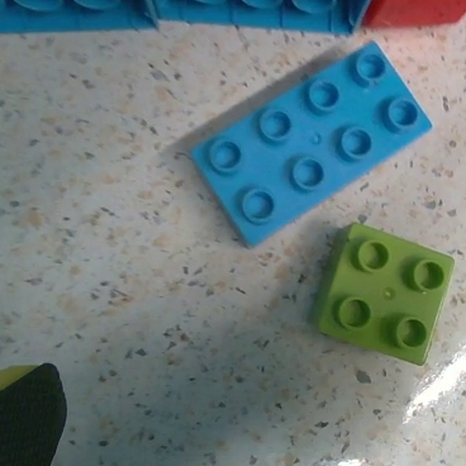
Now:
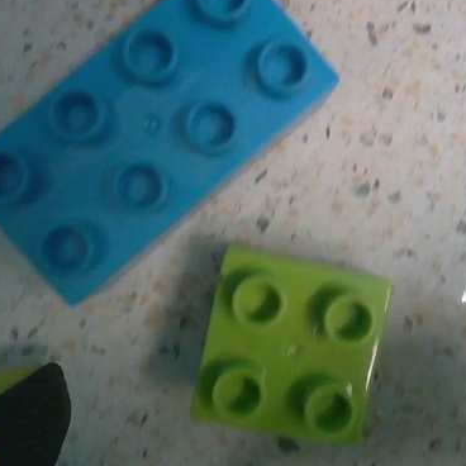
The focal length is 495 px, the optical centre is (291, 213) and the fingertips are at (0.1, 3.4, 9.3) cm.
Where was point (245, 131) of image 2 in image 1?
[372, 150]
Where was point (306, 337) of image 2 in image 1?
[398, 286]
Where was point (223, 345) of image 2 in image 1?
[345, 283]
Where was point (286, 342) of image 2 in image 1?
[385, 287]
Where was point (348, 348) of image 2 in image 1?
[427, 294]
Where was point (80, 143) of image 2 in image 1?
[274, 142]
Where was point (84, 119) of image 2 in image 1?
[277, 128]
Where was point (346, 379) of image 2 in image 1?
[421, 316]
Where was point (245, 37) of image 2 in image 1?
[380, 93]
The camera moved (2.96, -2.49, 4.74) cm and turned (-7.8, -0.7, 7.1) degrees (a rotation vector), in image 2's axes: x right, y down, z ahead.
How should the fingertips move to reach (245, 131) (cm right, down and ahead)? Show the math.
In image 1: (372, 150)
Lens distortion: small
Corrected for the turn = (372, 150) rotated by (7.8, 0.7, -7.1) degrees = (368, 69)
Parallax in x = 368 - 245 = 123 px
Pixels from centre = 368 - 291 = 77 px
Depth = (focal length × move right - pixels from centre × move ahead) / parallax = (495 × 2.96 - 77 × 4.74) / 123 = (1465.2 - 364.98) / 123 = 1100.22 / 123 = 8.9 cm
Right of the camera = (x - centre x) × depth / focal length = (245 - 291) × 8.9 / 495 = -0.8 cm
Down from the camera = (y - centre y) × depth / focal length = (131 - 213) × 8.9 / 495 = -1.5 cm
From the fingertips = (right, down, depth) - fingertips = (-0.8, -1.5, 8.9) - (0.1, 3.4, 9.3) = (-0.9, -4.9, -0.4) cm
Would the fingertips close on that exact spot? no
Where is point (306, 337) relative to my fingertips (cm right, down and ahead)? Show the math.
In image 1: (398, 286)
Lens distortion: small
Corrected for the turn = (398, 286) rotated by (7.8, 0.7, -7.1) degrees = (407, 204)
Parallax in y = 204 - 337 = -133 px
Pixels from centre = 204 - 213 = -9 px
Depth = (focal length × move down - pixels from centre × move ahead) / parallax = (495 × (-2.49) - (-9) × 4.74) / (-133) = (-1232.55 - (-42.66)) / (-133) = -1189.89 / (-133) = 8.9 cm
Right of the camera = (x - centre x) × depth / focal length = (306 - 291) × 8.9 / 495 = 0.3 cm
Down from the camera = (y - centre y) × depth / focal length = (337 - 213) × 8.9 / 495 = 2.2 cm
From the fingertips = (right, down, depth) - fingertips = (0.3, 2.2, 8.9) - (0.1, 3.4, 9.3) = (0.2, -1.2, -0.4) cm
Would the fingertips close on that exact spot? maybe
